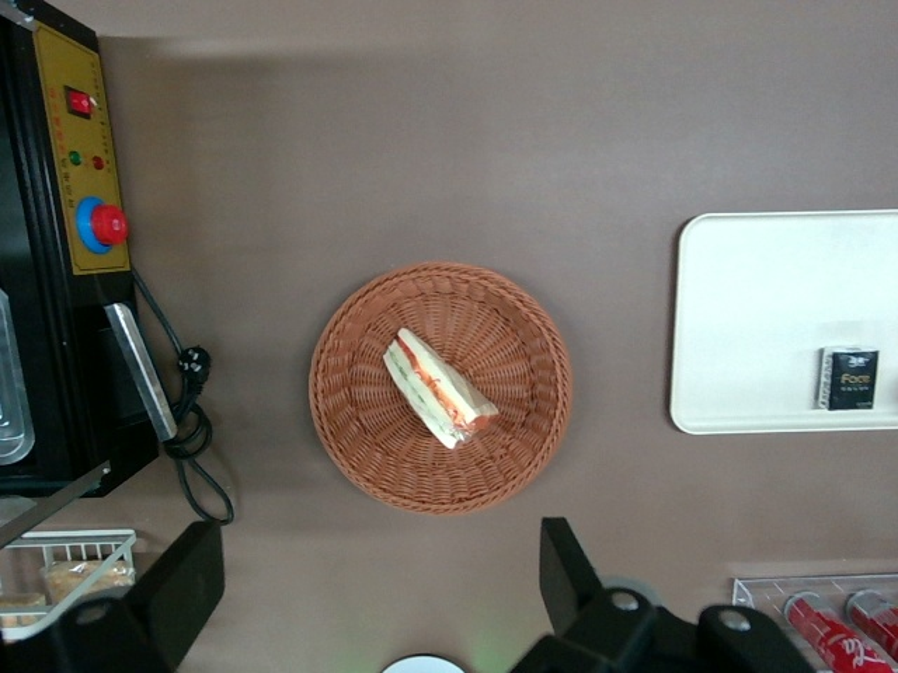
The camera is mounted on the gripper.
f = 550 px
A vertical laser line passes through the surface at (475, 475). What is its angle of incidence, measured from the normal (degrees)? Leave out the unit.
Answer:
42
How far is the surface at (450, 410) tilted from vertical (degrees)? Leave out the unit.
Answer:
50
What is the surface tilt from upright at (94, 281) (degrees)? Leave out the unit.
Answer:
2
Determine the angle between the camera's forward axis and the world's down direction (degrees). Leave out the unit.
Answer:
10
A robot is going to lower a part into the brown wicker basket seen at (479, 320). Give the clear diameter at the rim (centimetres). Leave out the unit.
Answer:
27.8
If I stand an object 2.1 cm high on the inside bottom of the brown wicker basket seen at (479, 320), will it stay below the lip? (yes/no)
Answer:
yes
